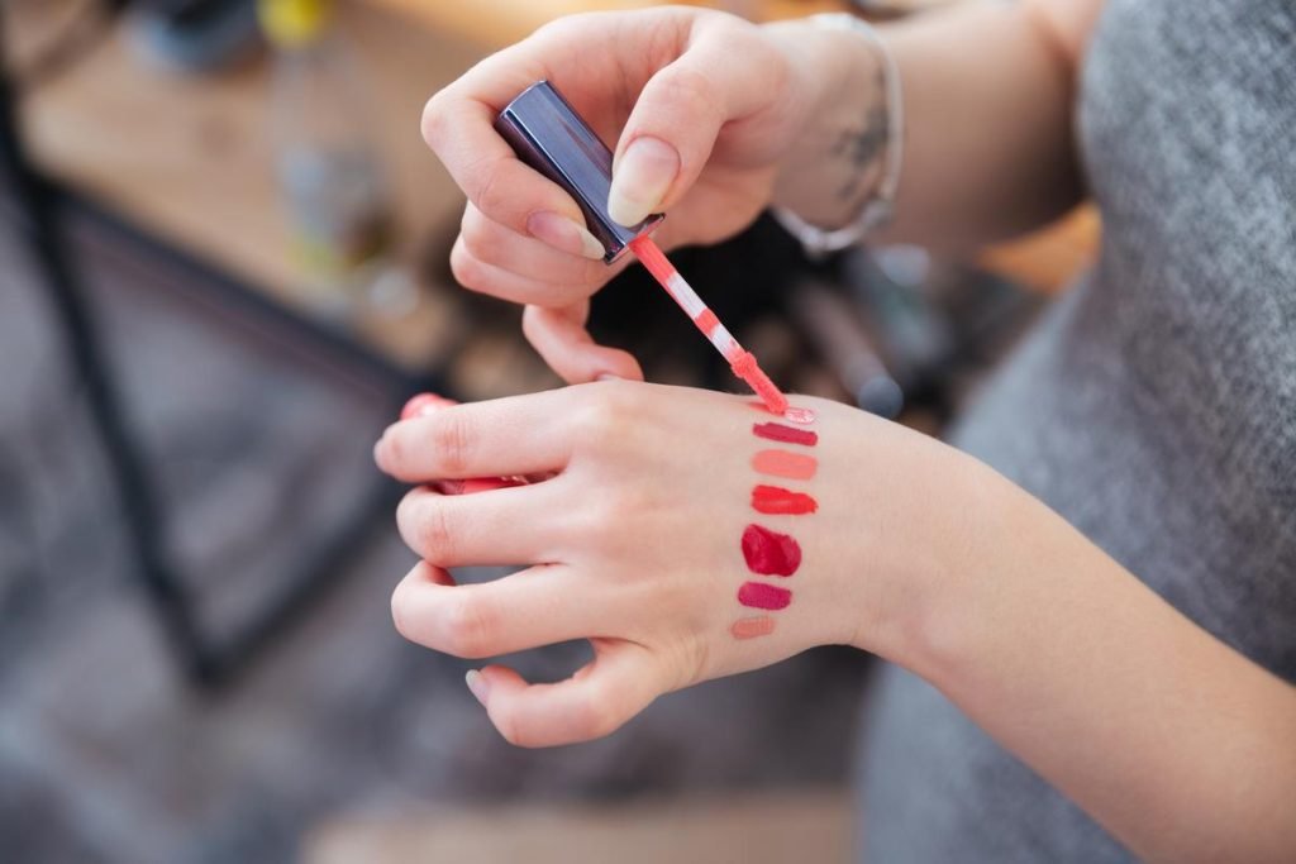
1. Does the lip gloss applicator wand surpass 4 cm in width? Answer yes or no.
no
2. Distance of the bracelet strap from the lens? Round it.
48 cm
3. Let me know the length of the lip gloss applicator wand. Round it.
9 cm
